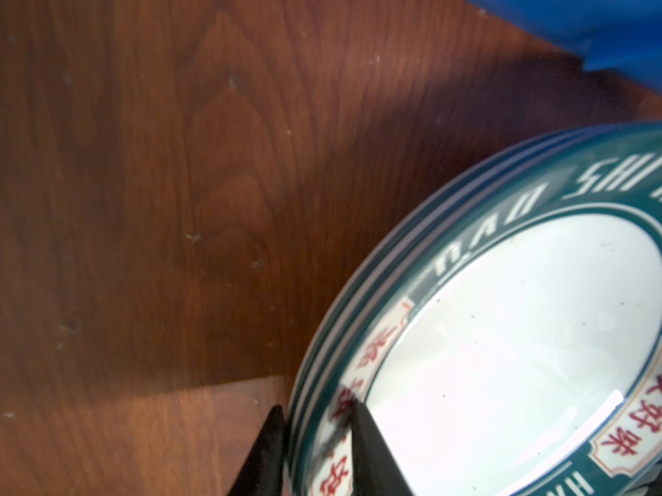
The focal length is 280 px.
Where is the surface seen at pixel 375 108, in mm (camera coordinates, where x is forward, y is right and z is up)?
(87, 13, 40)

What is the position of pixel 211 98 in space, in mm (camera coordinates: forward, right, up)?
(74, -32, 37)

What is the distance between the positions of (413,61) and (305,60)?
3.3 cm

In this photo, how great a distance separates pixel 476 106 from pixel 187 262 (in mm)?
106

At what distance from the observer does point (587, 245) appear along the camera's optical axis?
10.4 cm

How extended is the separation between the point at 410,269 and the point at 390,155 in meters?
0.04

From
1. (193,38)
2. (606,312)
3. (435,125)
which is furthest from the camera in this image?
(606,312)

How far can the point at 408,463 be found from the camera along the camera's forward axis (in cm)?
11.9

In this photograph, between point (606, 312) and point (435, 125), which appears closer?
point (435, 125)

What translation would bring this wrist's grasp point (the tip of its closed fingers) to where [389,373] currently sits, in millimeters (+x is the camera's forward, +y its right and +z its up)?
(6, 25, 13)

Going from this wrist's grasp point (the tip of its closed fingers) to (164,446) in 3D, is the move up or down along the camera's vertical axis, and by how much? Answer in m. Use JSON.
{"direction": "down", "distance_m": 0.018}

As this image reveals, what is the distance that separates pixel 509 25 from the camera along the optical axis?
3.59 inches

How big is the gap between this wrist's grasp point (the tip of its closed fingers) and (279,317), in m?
0.03

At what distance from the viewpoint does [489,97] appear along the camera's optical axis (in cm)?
9.7

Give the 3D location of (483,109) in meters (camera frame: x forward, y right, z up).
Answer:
(0.098, 0.051, 0.043)

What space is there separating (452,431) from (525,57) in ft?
0.46

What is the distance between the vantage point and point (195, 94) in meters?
0.07

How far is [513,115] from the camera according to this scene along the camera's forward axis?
102mm

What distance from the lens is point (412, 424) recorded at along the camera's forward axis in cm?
11.3

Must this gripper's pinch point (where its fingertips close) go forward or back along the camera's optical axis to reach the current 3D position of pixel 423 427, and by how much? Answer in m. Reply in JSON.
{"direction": "forward", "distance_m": 0.024}

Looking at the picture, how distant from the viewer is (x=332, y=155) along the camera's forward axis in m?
0.09

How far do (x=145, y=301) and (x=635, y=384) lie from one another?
8.75 inches

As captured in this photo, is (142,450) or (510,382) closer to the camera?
(142,450)

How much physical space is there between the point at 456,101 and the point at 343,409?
9.7cm

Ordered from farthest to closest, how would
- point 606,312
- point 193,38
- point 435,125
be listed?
point 606,312, point 435,125, point 193,38

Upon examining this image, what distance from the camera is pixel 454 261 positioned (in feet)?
0.25

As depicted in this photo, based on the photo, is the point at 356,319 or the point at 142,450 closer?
the point at 356,319
